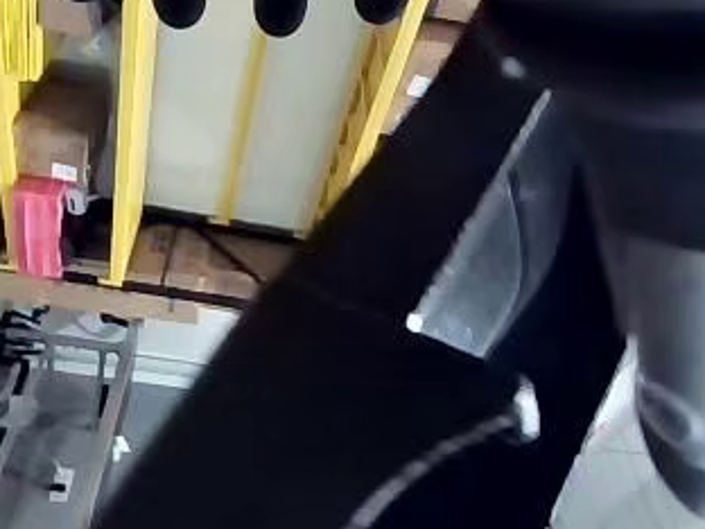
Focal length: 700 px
which farther pixel (647, 193) or pixel (373, 310): pixel (373, 310)
which farther pixel (683, 28) or pixel (692, 396): pixel (692, 396)
which farther pixel (218, 514) or pixel (651, 102): pixel (218, 514)
depth at pixel (688, 371): 14.1 centimeters
distance pixel (373, 310) to pixel (647, 193): 6.3 centimeters
estimated 3D distance, pixel (692, 396) to pixel (218, 514): 9.1 centimeters
